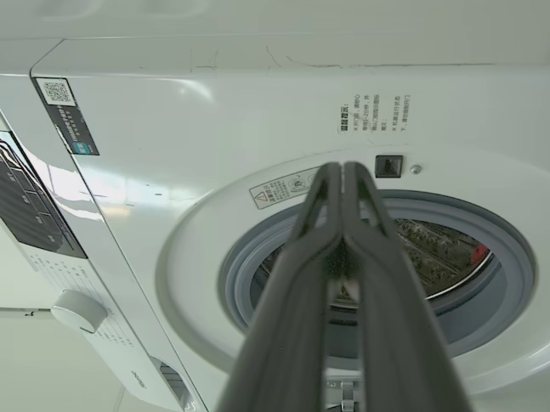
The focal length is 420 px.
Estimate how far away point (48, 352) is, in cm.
124.4
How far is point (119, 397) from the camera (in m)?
1.137
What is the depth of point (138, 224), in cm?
36.0
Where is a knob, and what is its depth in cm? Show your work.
Location: (77, 311)
Opposite edges: (57, 300), (100, 323)
Span in the image = sqrt((100 - 57)^2 + (323 - 300)^2) = 49 px
Actual span: about 5.1 cm
Distance = focal length * actual span / span in the image = 420 * 5.1 / 49 = 43.7 cm
